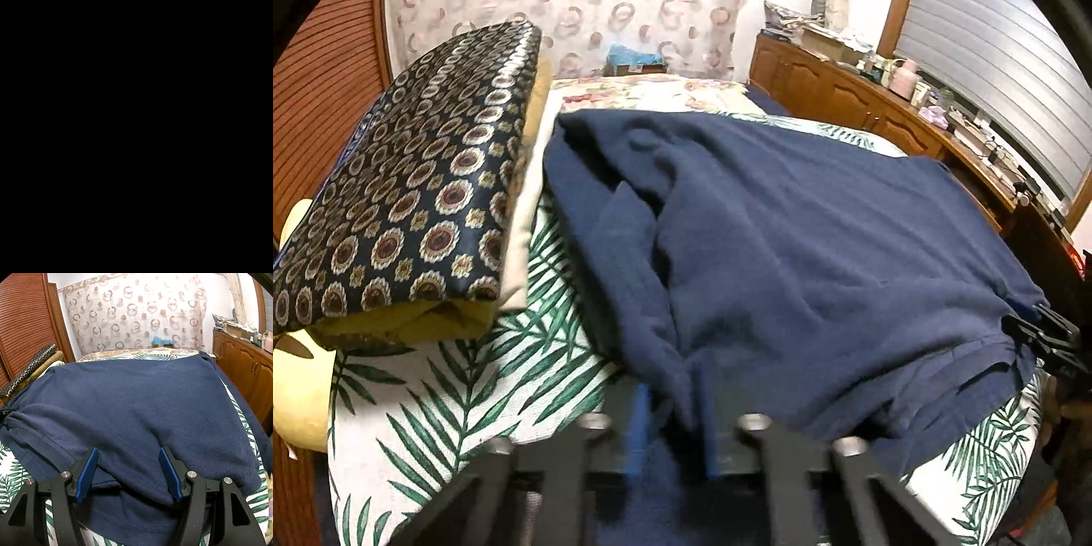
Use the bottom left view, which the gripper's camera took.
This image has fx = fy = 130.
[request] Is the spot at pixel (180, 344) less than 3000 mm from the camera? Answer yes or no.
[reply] Yes.
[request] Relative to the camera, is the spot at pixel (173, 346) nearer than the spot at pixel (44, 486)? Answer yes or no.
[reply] No.
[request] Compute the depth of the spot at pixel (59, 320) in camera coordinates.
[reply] 1005 mm.
